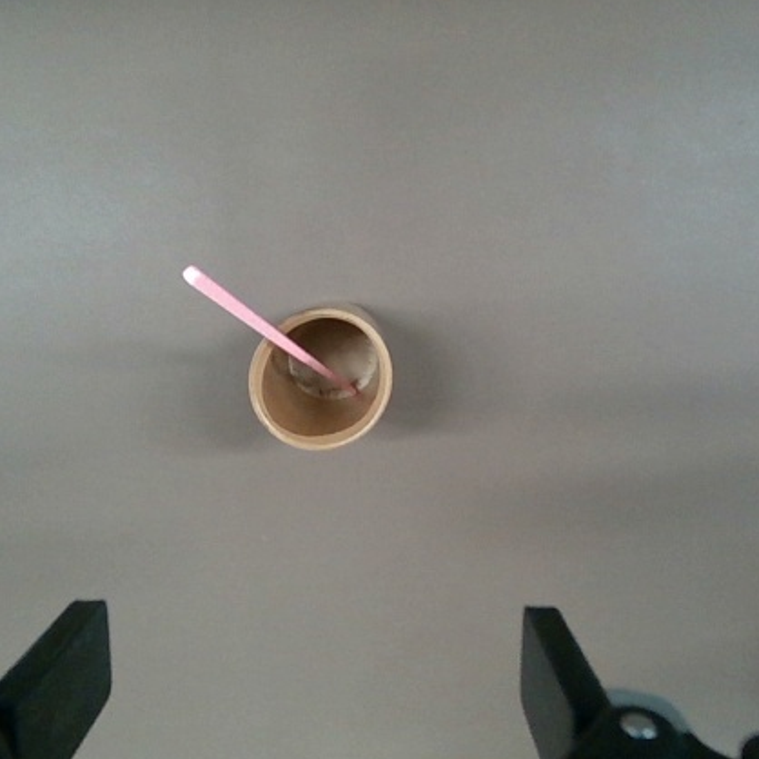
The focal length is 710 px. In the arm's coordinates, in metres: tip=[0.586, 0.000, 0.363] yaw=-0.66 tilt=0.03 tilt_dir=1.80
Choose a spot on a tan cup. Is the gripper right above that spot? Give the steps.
Tan cup: pixel (313, 414)
Where the gripper would land: (353, 425)
Gap right in the image ~ -0.028 m
Gap up in the image ~ -0.003 m
Image right, in the arm's axes = (cos(yaw), sin(yaw)) = (cos(-0.66), sin(-0.66)) = (0.790, -0.613)
Image up, in the arm's axes = (-sin(yaw), cos(yaw)) = (0.613, 0.790)
Move = gap right * image right + gap up * image up = -0.028 * (0.790, -0.613) + (-0.003) * (0.613, 0.790) = (-0.024, 0.015) m
Goal = tip + move = (0.586, 0.000) + (-0.024, 0.015) = (0.562, 0.015) m
Length of the move = sqrt((-0.024)**2 + 0.015**2) = 0.028 m
Lined up (within 0.02 m)? 0.028 >= 0.02, so no
